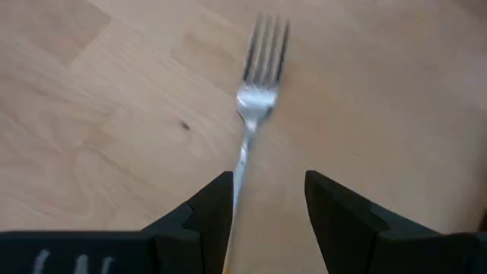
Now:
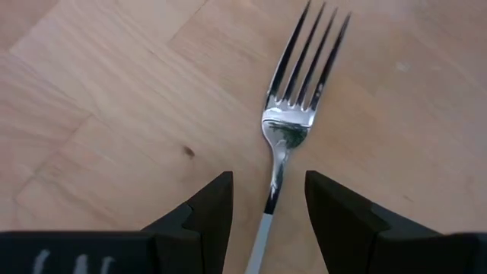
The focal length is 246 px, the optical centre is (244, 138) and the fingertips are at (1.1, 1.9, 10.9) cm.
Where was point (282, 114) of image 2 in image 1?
[251, 96]
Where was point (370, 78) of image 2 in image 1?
[319, 65]
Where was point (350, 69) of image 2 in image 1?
[302, 60]
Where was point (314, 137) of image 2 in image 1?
[277, 111]
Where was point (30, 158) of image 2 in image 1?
[81, 134]
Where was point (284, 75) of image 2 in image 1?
[251, 68]
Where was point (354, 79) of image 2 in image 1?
[306, 67]
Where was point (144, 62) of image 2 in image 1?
[154, 68]
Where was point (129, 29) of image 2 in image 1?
[145, 47]
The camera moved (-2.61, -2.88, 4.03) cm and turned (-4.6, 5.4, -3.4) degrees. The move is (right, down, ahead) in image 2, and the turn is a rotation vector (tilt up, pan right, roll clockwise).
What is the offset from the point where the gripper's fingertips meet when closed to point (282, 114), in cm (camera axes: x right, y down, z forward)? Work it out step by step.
In image 1: (251, 96)
Lens distortion: small
With the camera's turn undone = (251, 96) rotated by (4.6, -5.4, 3.4) degrees = (231, 75)
Parallax in x = 231 - 282 = -51 px
Pixels from centre = 231 - 244 = -13 px
Depth = (focal length * move right - pixels from centre * move ahead) / parallax = (246 * (-2.61) - (-13) * 4.03) / (-51) = (-642.06 - (-52.39)) / (-51) = -589.67 / (-51) = 11.6 cm
Right of the camera = (x - centre x) * depth / focal length = (282 - 244) * 11.6 / 246 = 1.8 cm
Down from the camera = (y - centre y) * depth / focal length = (114 - 138) * 11.6 / 246 = -1.1 cm
Offset = (right, down, depth) - fingertips = (1.8, -1.1, 11.6) - (1.1, 1.9, 10.9) = (0.7, -3.0, 0.7) cm
If I closed now, would that point be between the fingertips? no
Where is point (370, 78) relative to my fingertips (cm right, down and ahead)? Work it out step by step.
In image 1: (319, 65)
Lens distortion: small
With the camera's turn undone = (319, 65) rotated by (4.6, -5.4, 3.4) degrees = (301, 49)
Parallax in x = 301 - 370 = -69 px
Pixels from centre = 301 - 244 = 57 px
Depth = (focal length * move right - pixels from centre * move ahead) / parallax = (246 * (-2.61) - 57 * 4.03) / (-69) = (-642.06 - 229.71) / (-69) = -871.77 / (-69) = 12.6 cm
Right of the camera = (x - centre x) * depth / focal length = (370 - 244) * 12.6 / 246 = 6.5 cm
Down from the camera = (y - centre y) * depth / focal length = (78 - 138) * 12.6 / 246 = -3.1 cm
Offset = (right, down, depth) - fingertips = (6.5, -3.1, 12.6) - (1.1, 1.9, 10.9) = (5.4, -5.0, 1.7) cm
If I closed now, would that point be between the fingertips? no
